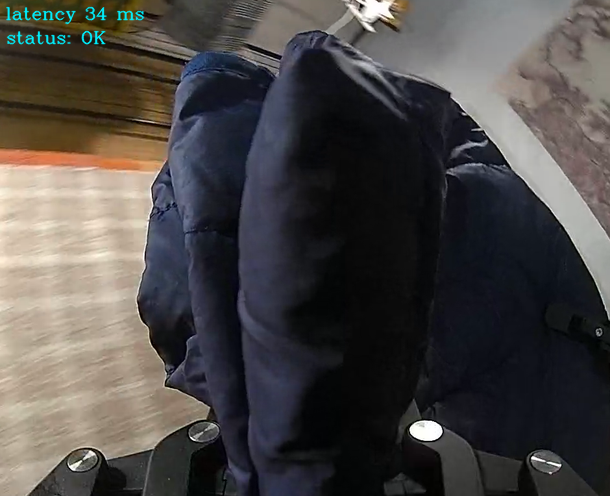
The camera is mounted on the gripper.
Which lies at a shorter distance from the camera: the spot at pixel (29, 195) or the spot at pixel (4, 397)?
the spot at pixel (4, 397)
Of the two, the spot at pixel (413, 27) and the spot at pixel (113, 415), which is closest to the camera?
the spot at pixel (113, 415)
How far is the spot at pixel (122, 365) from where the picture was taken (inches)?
~10.5 in
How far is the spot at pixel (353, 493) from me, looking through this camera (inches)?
~2.4 in
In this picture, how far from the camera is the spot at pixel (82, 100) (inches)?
~33.5 in
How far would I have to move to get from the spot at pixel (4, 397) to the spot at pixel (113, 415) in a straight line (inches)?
~3.2 in
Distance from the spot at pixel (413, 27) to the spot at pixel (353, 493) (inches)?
~63.4 in
